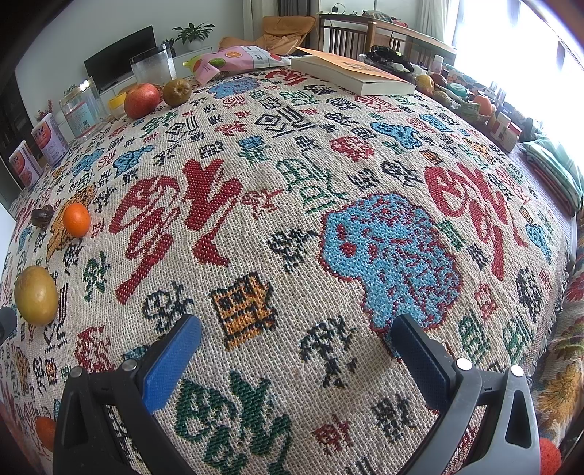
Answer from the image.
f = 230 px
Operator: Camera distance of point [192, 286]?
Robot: around 121 millimetres
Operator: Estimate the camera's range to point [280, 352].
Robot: around 103 millimetres
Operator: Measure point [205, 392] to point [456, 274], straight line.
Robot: around 166 millimetres
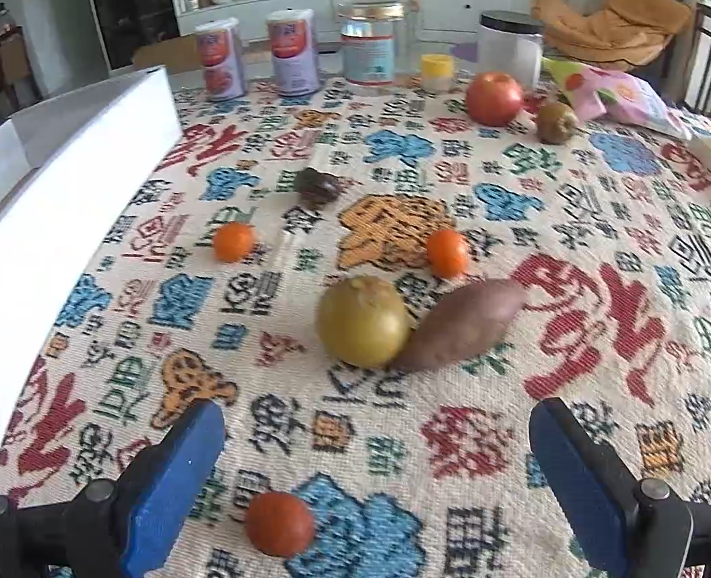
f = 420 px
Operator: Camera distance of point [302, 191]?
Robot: around 335 millimetres
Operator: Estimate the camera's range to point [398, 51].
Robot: around 470 millimetres
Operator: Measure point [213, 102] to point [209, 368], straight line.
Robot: around 468 millimetres
